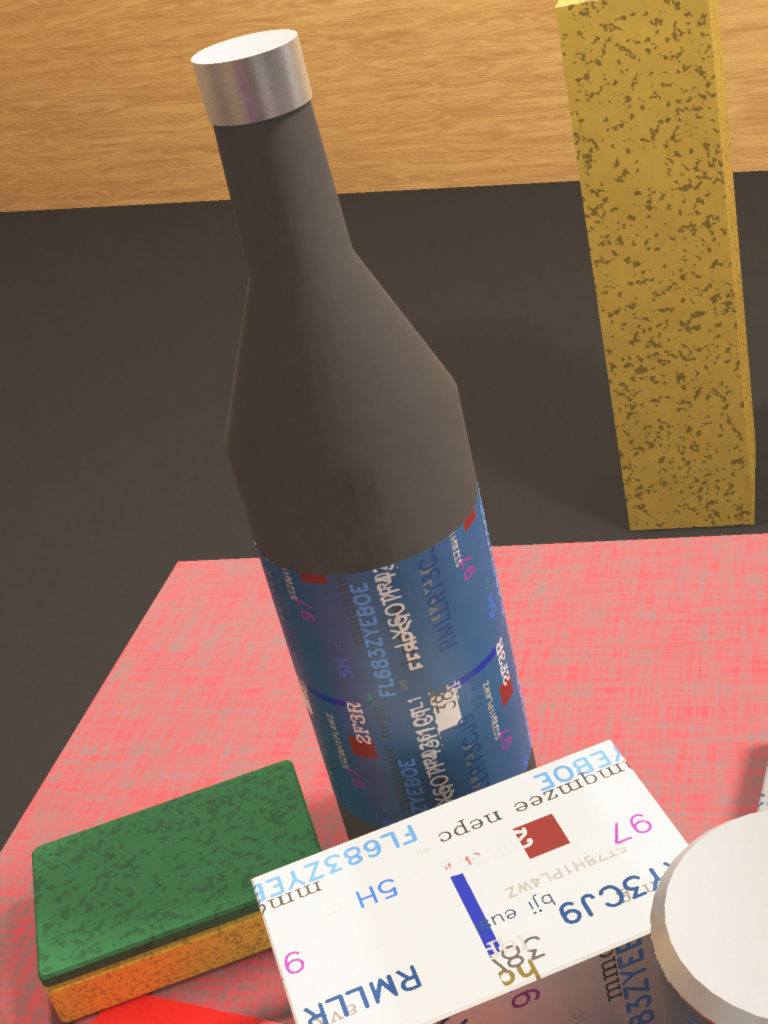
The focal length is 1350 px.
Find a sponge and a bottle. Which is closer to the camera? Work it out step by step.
Sponge: at (164, 889), depth ≈ 49.3 cm
Bottle: at (355, 475), depth ≈ 39.7 cm
Comparison: 39.7 < 49.3
Answer: bottle
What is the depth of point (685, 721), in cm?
54.7
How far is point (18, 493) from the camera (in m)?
2.751
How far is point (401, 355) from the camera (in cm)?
40.2
